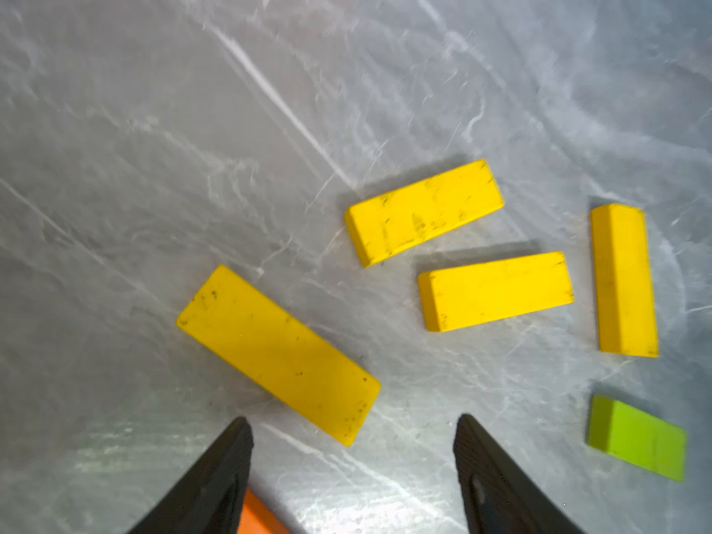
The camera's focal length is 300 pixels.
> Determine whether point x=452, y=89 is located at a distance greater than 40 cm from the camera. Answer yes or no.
No.
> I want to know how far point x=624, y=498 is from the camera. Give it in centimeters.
~18.4 cm.
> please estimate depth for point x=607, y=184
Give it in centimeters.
~22.0 cm.
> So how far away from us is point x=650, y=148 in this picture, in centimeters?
~23.9 cm.
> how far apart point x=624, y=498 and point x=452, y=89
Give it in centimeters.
~26.1 cm.
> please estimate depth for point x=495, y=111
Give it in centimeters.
~20.4 cm.
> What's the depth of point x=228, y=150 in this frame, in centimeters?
~15.4 cm.
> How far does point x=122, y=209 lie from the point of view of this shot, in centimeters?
~13.8 cm.
